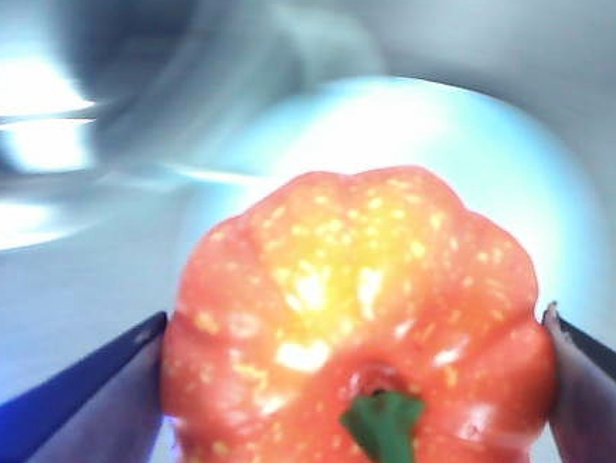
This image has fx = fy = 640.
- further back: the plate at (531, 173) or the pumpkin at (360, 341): The plate.
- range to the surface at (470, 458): 12 cm.
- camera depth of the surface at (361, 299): 11 cm.
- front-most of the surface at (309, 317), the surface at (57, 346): The surface at (309, 317).
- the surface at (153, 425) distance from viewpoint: 13 cm.
